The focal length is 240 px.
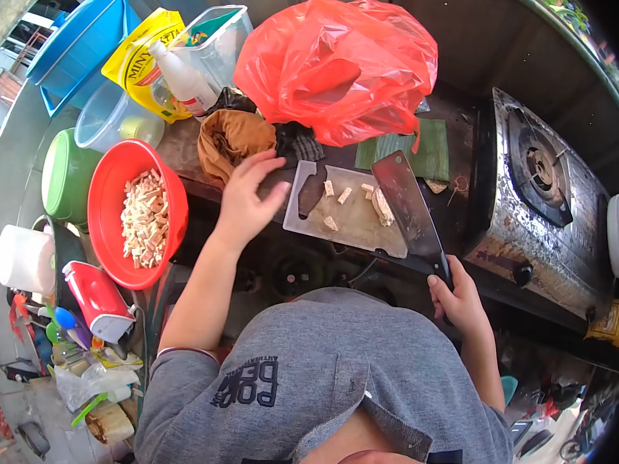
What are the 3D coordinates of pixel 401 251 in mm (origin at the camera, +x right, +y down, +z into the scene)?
(171, 36, 426)

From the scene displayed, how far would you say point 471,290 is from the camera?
0.912 ft

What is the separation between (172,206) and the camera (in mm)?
377

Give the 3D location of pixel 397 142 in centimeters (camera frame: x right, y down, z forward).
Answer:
(18.4, -18.2, 45.4)

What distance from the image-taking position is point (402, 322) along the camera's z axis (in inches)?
9.61

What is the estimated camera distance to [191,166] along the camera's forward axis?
1.669 feet

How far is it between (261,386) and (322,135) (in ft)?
0.890

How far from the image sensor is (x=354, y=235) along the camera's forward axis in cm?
44.0

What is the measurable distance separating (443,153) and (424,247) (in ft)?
0.766

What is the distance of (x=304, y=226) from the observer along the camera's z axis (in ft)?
1.479

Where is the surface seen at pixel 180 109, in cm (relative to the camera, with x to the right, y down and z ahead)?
(-31.3, -30.9, 48.8)

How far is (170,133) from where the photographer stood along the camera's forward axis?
53.2cm

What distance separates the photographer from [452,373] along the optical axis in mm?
198

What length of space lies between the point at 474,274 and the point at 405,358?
299 mm

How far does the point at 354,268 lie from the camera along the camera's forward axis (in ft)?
4.126

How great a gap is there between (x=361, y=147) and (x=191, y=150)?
1.276 ft

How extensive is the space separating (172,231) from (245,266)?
3.356ft

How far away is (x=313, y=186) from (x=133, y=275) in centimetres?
45.7
